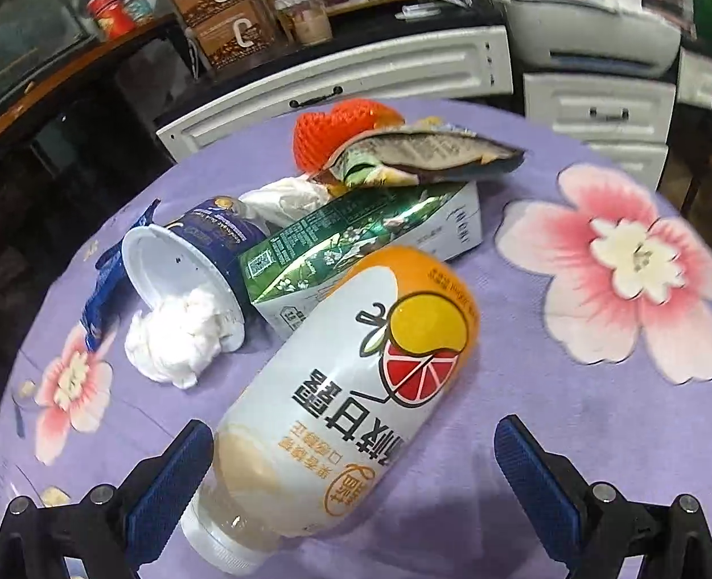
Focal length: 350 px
Checking: how far is point 378,176 from my camera right now?
5.4in.

Report the depth value at point 87,393.
8.5in.

i need the depth for point 126,253
6.6in.

